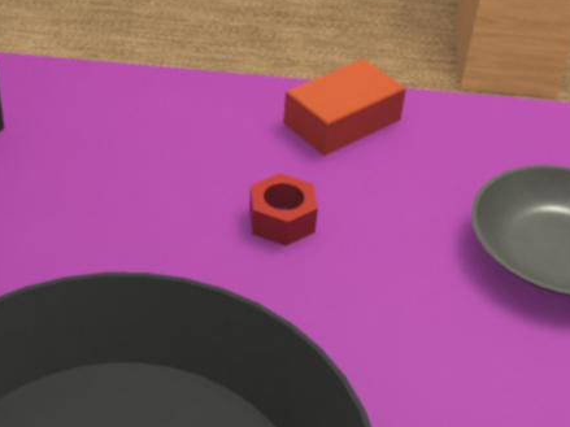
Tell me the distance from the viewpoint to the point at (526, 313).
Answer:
24.1 inches
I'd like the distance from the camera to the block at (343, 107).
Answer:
27.5 inches
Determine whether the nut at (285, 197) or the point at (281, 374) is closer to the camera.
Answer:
the point at (281, 374)
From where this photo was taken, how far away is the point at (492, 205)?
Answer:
26.0 inches
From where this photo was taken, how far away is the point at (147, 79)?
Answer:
29.8 inches
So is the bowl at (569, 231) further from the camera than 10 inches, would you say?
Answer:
yes
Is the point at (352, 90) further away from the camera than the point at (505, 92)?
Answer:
no
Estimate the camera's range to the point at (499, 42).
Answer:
76.9 inches
